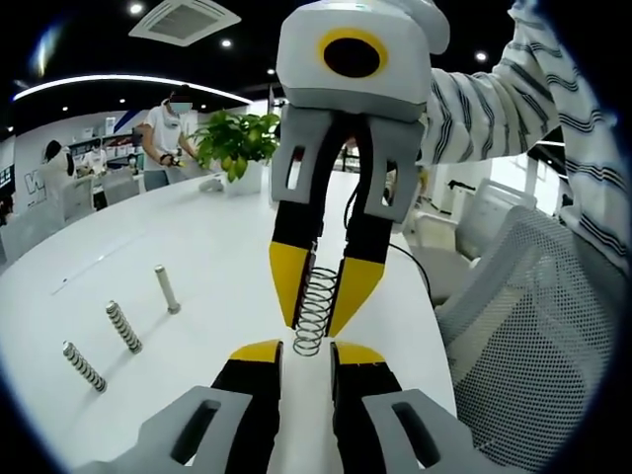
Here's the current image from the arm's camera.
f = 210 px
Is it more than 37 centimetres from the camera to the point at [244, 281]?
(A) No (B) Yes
(A) No
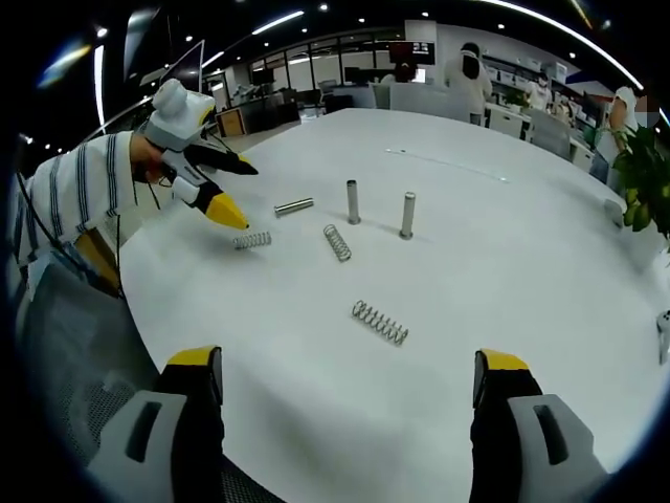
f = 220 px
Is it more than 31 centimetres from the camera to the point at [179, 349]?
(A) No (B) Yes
(A) No
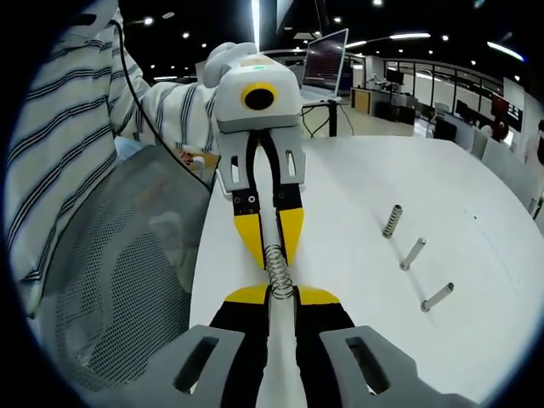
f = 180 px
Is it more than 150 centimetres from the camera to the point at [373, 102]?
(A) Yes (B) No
(A) Yes
